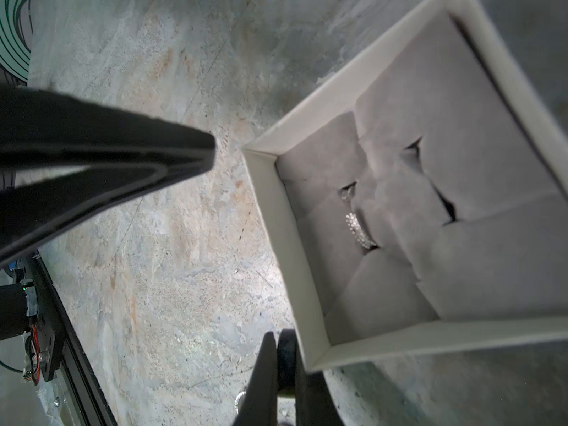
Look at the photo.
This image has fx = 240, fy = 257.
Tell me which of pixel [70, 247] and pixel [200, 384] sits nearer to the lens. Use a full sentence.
Between pixel [70, 247] and pixel [200, 384], the lens is nearest to pixel [200, 384].
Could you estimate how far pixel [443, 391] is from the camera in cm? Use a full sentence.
By my estimate, pixel [443, 391] is 8.2 centimetres from the camera.
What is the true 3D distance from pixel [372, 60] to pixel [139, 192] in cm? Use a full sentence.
A straight line from pixel [372, 60] to pixel [139, 192] would be 7.5 centimetres long.
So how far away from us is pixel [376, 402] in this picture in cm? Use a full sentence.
Pixel [376, 402] lies at roughly 9.3 centimetres from the camera.
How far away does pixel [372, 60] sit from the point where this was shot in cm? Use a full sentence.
The distance from the camera to pixel [372, 60] comes out to 6.6 centimetres.
